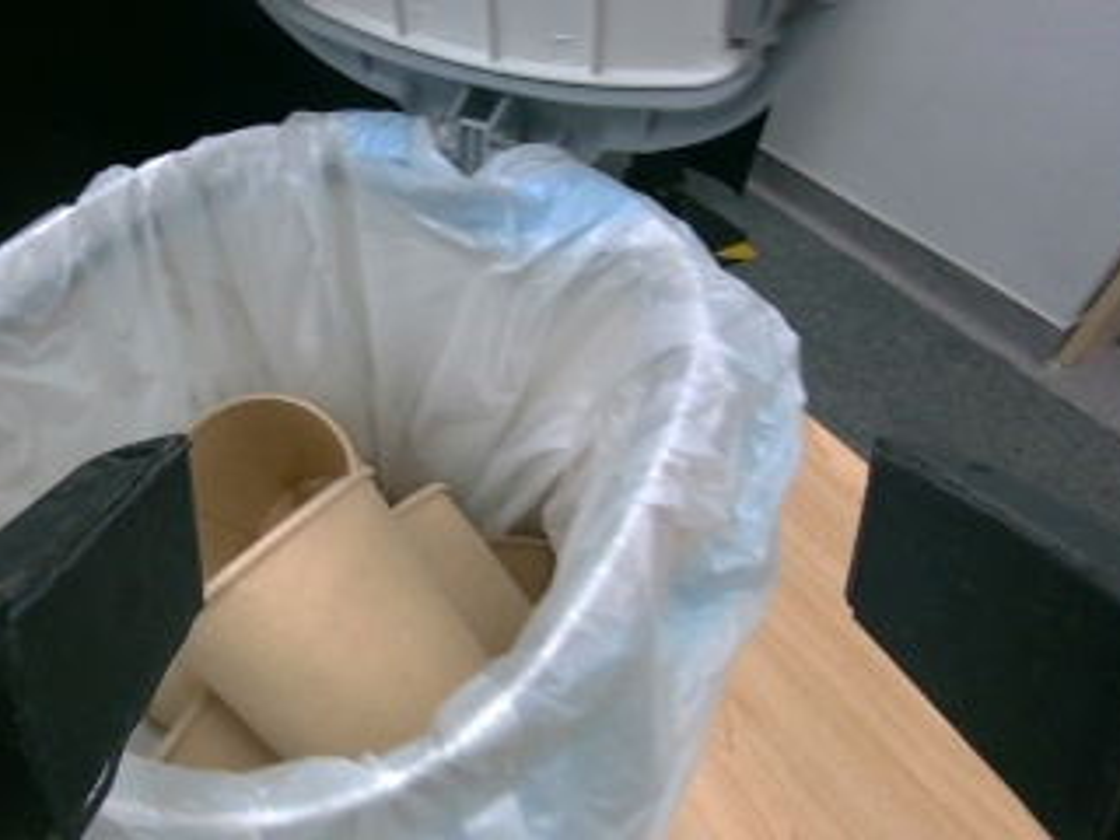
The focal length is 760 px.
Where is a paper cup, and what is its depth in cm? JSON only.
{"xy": [330, 645], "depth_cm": 18.3}
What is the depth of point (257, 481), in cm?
29.3
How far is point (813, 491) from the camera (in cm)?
44.4
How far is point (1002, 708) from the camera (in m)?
0.07
